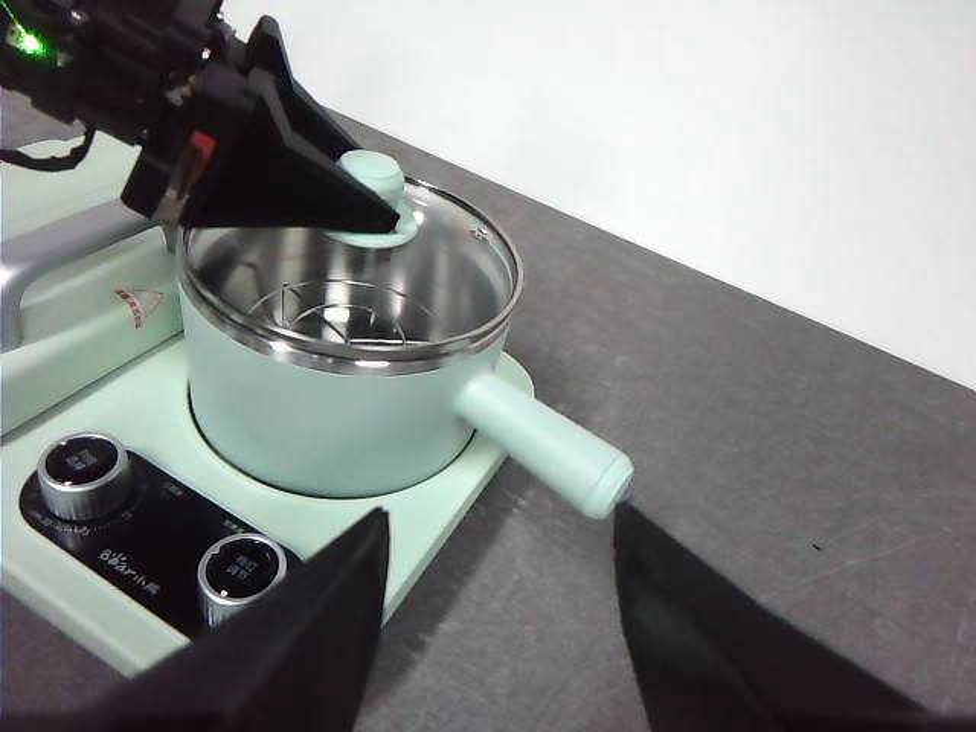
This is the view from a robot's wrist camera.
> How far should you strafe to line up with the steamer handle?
0.019 m to the right
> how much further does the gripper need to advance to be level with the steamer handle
approximately 0.163 m
